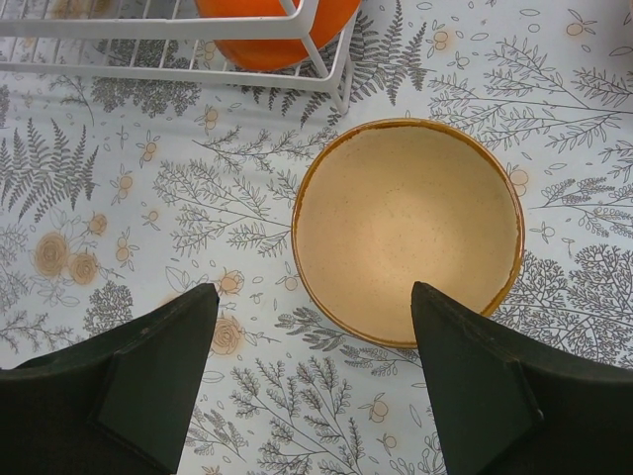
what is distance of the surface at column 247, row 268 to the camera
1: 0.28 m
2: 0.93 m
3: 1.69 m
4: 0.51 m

1

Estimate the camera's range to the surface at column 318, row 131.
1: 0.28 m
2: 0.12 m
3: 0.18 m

1

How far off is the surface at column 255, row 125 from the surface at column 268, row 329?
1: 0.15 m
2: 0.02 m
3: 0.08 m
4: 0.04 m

1

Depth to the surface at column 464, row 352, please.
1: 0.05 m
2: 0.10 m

2

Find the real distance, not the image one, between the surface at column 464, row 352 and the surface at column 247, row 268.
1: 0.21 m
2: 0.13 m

1

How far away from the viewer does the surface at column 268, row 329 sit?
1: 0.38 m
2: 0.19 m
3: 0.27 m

3

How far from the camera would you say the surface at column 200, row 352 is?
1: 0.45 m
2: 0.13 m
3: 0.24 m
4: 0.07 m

2

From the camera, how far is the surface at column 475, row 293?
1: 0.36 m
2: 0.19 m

2

